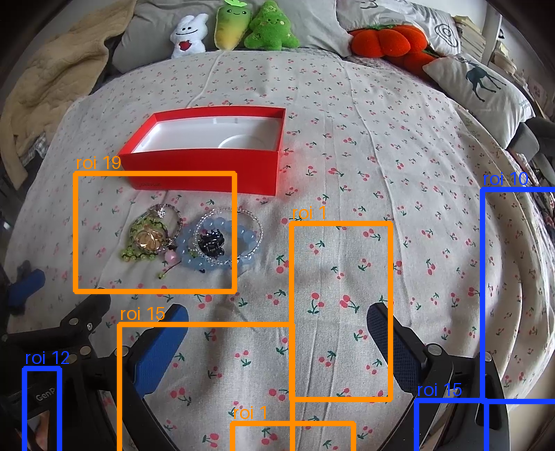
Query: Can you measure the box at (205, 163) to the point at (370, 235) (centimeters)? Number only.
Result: 17.1
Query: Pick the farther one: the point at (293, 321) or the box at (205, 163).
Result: box at (205, 163)
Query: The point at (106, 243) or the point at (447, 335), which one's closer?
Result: point at (447, 335)
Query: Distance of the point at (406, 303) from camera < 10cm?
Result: No
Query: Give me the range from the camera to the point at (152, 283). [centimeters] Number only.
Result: 16.4
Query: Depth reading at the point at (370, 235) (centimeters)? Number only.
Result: 19.3
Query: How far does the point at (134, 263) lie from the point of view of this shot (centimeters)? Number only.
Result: 17.3
